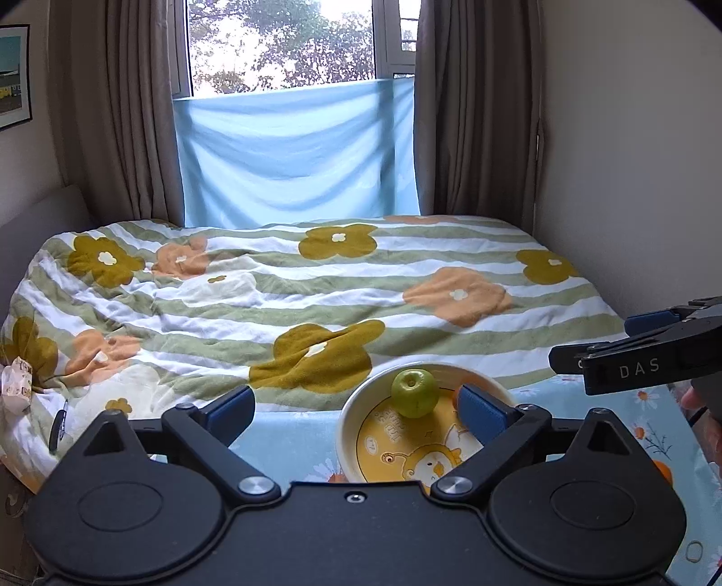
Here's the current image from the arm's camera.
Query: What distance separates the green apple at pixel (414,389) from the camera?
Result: 33.8 cm
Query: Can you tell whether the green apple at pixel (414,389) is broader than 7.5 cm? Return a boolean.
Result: false
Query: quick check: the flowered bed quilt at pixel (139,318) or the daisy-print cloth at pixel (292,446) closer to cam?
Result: the daisy-print cloth
